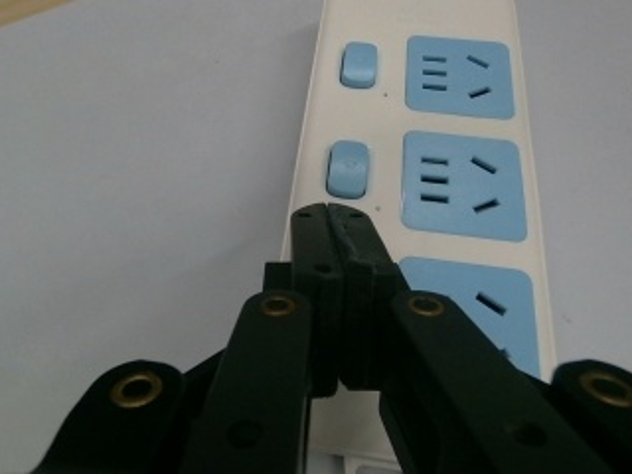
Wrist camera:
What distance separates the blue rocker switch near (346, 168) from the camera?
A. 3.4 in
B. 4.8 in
B. 4.8 in
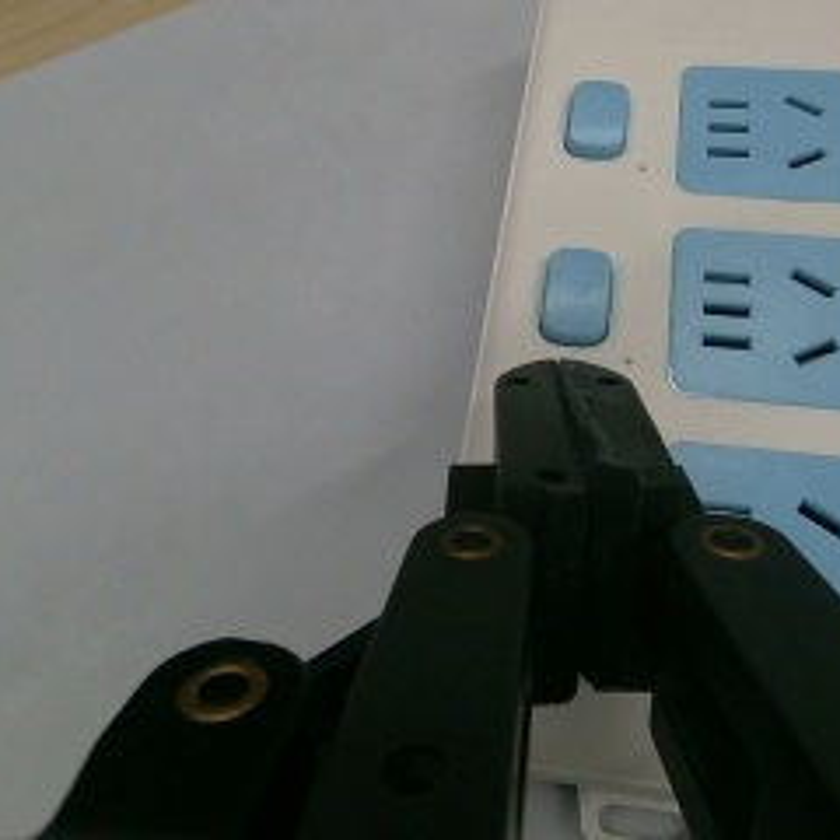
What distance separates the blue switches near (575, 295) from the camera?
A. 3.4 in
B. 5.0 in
B. 5.0 in
